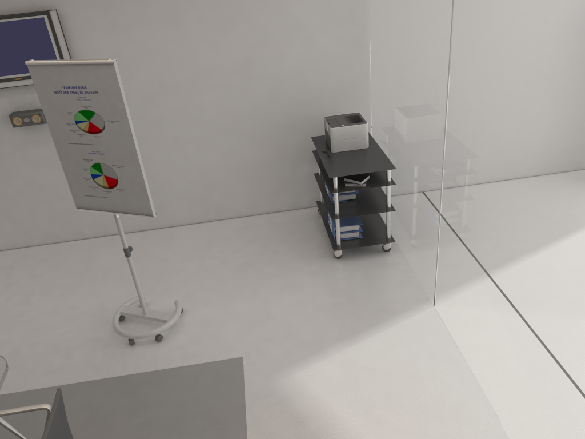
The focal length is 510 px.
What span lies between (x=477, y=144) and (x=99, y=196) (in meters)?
2.51

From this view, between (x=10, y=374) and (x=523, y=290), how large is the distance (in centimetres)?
355

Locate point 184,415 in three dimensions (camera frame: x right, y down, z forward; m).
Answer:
(-0.70, 1.26, 3.27)

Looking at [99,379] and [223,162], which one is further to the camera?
[223,162]

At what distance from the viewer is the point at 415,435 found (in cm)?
300

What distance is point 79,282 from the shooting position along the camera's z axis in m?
4.70

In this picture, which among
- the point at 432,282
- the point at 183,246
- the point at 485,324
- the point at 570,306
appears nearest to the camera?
the point at 570,306

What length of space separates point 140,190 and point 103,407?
147cm

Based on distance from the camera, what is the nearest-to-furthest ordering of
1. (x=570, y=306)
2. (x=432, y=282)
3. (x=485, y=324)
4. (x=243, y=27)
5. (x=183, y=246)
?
(x=570, y=306)
(x=485, y=324)
(x=432, y=282)
(x=243, y=27)
(x=183, y=246)

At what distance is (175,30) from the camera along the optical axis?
4.51 m

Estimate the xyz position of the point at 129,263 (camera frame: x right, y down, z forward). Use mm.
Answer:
(-1215, 327, 3787)

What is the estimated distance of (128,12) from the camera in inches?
173

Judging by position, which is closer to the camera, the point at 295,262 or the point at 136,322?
the point at 136,322

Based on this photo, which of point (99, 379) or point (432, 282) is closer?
point (99, 379)

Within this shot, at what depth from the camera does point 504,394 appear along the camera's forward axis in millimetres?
2919

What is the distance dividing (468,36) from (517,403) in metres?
2.01

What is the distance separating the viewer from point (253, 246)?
4.97 m

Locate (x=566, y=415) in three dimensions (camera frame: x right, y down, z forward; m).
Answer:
(1.24, 0.89, 2.30)

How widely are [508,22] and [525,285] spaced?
1250 millimetres

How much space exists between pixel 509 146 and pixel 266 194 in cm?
323

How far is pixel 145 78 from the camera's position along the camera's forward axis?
15.3ft

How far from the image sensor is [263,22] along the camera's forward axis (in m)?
4.57

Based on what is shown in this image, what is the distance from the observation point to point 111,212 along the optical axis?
357 cm
